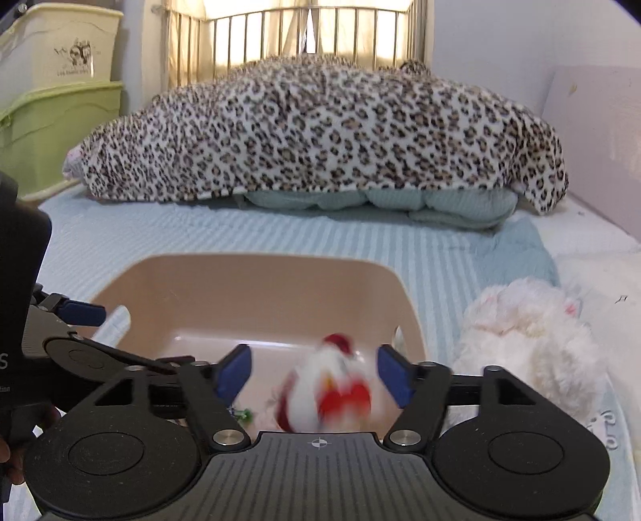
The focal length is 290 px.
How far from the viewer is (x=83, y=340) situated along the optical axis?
0.124 m

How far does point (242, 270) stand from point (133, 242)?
1.342 ft

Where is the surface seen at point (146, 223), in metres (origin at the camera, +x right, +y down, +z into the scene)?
(-0.427, -0.145, 0.649)

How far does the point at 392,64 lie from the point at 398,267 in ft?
5.466

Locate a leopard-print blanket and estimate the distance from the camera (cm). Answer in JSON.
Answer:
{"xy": [321, 132], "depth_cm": 58.6}

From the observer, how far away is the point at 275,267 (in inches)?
12.44

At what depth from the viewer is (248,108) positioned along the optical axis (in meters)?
0.600

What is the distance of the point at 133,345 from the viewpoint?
0.965 feet

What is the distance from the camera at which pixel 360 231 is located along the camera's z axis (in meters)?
0.622

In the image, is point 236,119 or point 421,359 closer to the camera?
point 421,359

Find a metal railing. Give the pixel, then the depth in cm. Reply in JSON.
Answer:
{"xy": [297, 44], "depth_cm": 148.0}

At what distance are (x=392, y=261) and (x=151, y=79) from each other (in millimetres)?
1660

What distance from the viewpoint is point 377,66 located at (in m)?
1.497

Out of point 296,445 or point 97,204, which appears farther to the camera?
point 97,204

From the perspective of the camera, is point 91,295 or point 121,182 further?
point 121,182

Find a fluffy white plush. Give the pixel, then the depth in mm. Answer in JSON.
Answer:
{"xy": [529, 333], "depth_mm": 232}

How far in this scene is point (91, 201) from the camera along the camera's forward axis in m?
0.821

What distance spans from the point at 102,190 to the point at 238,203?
1.632 feet

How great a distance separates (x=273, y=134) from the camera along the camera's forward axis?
1.980ft

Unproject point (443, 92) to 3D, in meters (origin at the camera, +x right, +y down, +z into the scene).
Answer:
(0.275, -0.416, 0.524)
